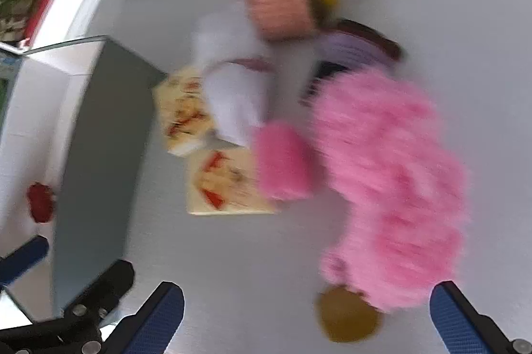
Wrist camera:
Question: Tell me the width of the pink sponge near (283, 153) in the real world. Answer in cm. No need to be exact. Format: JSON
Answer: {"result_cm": 3}

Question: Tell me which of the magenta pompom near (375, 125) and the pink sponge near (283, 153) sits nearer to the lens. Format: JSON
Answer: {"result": "magenta pompom"}

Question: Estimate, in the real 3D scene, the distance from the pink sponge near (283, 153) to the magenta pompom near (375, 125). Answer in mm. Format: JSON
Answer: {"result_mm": 54}

